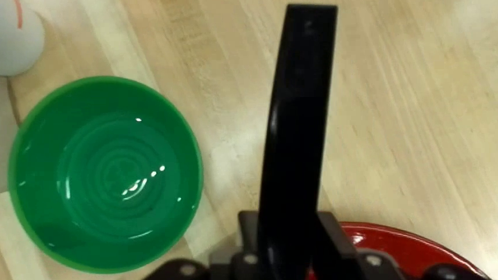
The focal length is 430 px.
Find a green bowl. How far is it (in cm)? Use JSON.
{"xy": [107, 172], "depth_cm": 30.0}
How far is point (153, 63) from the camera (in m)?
0.312
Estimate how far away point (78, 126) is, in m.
0.294
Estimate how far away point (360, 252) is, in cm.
13.2
